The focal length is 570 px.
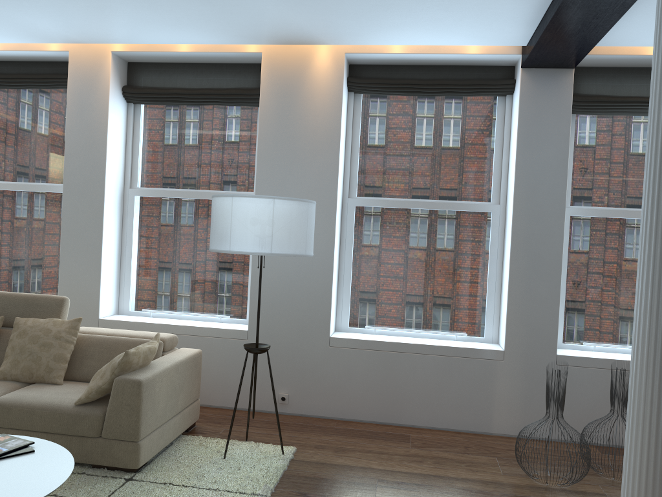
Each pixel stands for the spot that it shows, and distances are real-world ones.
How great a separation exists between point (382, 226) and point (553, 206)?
1.40 m

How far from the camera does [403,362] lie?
183 inches

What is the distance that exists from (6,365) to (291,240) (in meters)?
2.20

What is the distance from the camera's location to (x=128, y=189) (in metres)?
5.31

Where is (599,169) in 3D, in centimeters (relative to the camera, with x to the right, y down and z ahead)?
(223, -66, 476)

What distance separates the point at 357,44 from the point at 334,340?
2354mm

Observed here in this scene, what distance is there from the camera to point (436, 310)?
492 cm

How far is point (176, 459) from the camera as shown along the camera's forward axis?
3678 mm

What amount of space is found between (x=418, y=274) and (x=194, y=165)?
2.25m

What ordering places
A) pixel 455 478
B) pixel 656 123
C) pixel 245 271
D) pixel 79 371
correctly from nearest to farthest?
pixel 656 123 → pixel 455 478 → pixel 79 371 → pixel 245 271

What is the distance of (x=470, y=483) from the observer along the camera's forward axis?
360 centimetres

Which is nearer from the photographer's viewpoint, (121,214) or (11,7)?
(11,7)

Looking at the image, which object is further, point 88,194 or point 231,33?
point 88,194

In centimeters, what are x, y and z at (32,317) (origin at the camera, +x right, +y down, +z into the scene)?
(-222, 51, 426)

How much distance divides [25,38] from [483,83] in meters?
3.80

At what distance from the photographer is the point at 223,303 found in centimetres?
520

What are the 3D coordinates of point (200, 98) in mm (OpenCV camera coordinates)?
(-1160, -1333, 5105)

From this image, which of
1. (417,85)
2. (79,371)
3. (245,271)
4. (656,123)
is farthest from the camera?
(245,271)

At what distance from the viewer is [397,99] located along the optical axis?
4989 millimetres

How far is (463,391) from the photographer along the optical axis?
4.57 m

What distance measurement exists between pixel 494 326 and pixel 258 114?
2779mm

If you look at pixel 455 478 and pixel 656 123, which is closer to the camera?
pixel 656 123

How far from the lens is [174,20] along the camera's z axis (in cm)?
414
